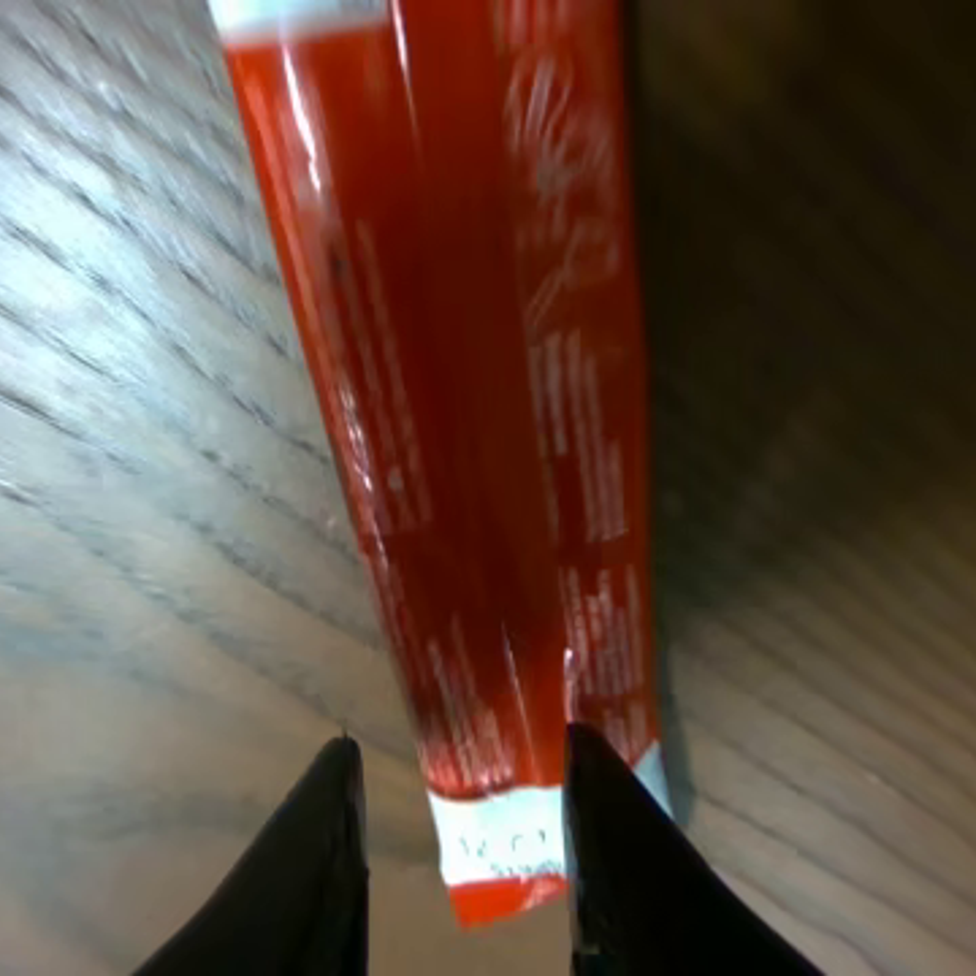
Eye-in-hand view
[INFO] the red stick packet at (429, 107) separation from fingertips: 69 millimetres
